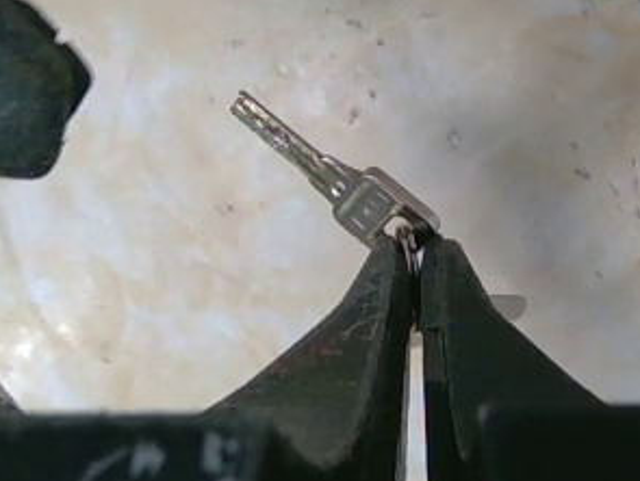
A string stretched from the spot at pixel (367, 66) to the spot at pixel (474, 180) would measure 0.034 m.
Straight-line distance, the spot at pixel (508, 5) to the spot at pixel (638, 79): 0.031 m.
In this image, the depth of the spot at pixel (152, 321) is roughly 0.217 m.
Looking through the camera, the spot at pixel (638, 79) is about 0.167 m away.
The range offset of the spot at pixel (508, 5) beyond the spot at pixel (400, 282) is 0.051 m.
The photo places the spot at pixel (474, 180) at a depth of 0.183 m.
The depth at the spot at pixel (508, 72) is 0.174 m.
